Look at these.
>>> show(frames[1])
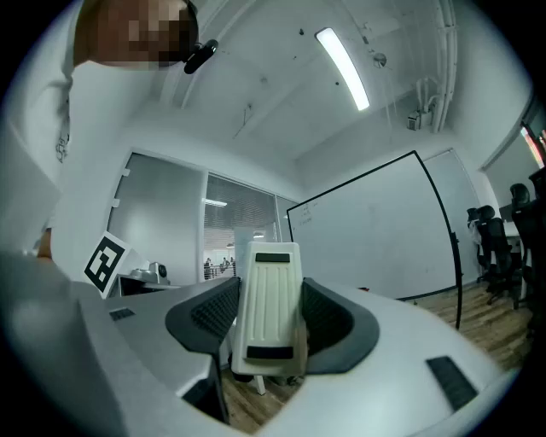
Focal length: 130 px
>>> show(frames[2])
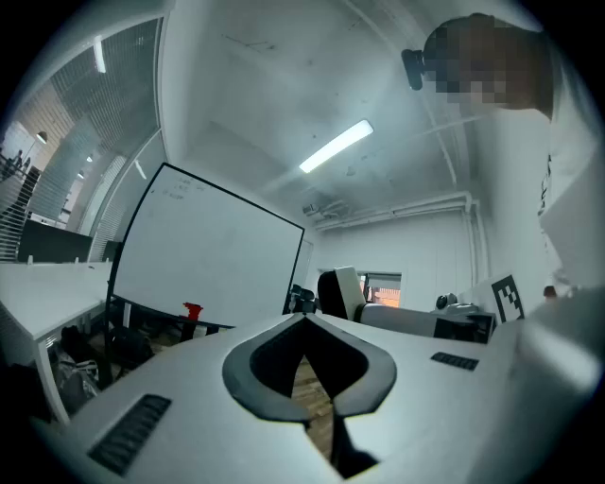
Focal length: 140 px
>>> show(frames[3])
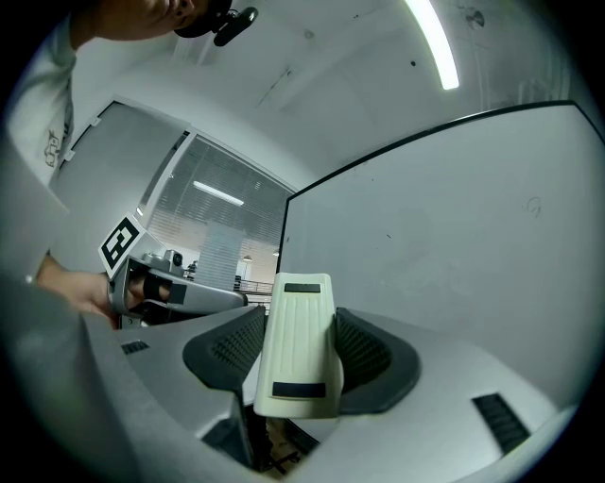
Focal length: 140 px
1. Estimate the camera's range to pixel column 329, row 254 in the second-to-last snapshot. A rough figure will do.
3.6 m.
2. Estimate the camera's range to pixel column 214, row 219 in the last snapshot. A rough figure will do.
1.0 m.
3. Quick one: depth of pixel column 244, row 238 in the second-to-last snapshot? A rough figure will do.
0.9 m.
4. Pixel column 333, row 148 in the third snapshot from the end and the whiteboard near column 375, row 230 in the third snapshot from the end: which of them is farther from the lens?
Pixel column 333, row 148 in the third snapshot from the end.
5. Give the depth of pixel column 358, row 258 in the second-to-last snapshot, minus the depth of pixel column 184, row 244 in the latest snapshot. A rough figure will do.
2.1 m.
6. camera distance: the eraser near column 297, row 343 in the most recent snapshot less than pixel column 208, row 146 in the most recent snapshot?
Yes.
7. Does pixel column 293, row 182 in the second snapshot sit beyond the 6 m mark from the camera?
No.
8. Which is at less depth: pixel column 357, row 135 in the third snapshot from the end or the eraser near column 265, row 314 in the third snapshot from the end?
The eraser near column 265, row 314 in the third snapshot from the end.
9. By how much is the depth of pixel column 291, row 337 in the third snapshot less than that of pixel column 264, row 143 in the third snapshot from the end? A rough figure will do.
2.6 m.
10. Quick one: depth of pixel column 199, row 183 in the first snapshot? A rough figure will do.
1.4 m.
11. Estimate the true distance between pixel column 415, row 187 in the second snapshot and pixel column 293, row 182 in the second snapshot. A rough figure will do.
2.7 m.
